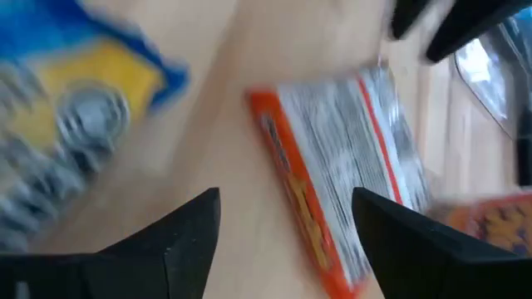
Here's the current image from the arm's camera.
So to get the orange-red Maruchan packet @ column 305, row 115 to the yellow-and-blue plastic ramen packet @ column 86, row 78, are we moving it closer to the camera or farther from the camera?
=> closer
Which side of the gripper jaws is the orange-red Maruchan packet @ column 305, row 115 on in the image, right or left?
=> right
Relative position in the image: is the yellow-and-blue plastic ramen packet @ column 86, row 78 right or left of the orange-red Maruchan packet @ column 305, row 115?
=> left
